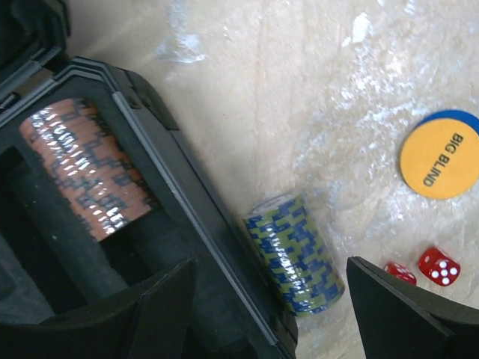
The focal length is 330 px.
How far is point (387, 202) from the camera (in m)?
0.21
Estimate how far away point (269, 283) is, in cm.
20.7
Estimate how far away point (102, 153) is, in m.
0.16
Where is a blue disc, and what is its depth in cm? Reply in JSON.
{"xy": [459, 115], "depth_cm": 18.9}
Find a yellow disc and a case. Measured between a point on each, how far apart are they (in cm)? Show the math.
Yellow disc: pixel (441, 164), depth ≈ 19.2 cm
Case: pixel (36, 272), depth ≈ 19.3 cm
Offset across the image ≈ 25.2 cm
Depth offset = 19.3 − 19.2 = 0.1 cm
Total distance = √(offset across the image² + depth offset²) = √(25.2² + 0.1²) = 25.2 cm
